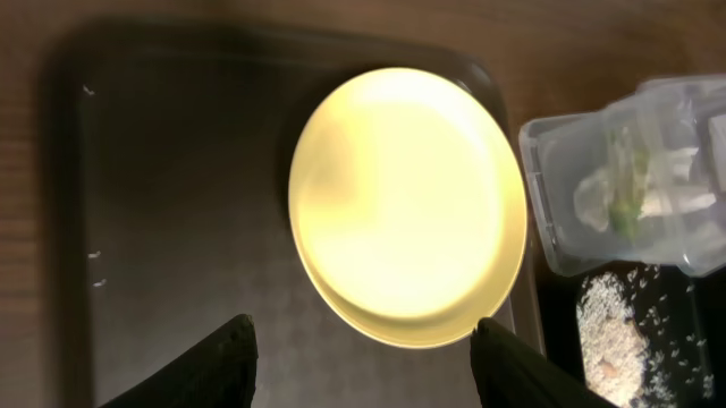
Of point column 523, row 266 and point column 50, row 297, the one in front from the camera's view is point column 50, row 297.
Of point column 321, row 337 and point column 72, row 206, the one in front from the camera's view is point column 72, row 206.
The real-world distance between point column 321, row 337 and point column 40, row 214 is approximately 6 inches.
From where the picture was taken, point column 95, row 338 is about 7 inches away.
